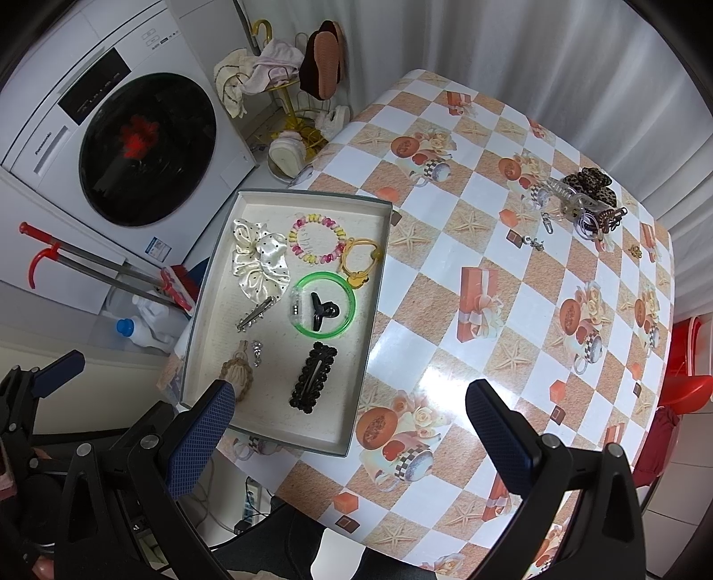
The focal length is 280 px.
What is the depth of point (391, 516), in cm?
25.8
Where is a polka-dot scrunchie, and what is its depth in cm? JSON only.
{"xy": [259, 263], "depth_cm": 31.6}
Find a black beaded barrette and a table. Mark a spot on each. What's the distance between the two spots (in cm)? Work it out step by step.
Black beaded barrette: at (313, 377), depth ≈ 29.5 cm
Table: at (446, 321), depth ≈ 30.9 cm
Difference across the image ≈ 16.5 cm
Depth difference = 30.9 - 29.5 = 1.4 cm
Distance = sqrt(difference across the image^2 + depth difference^2) = sqrt(16.5^2 + 1.4^2) = 16.6 cm
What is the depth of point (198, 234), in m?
0.97
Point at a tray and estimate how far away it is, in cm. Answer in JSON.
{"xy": [377, 286], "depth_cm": 30.1}
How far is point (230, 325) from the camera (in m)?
0.32
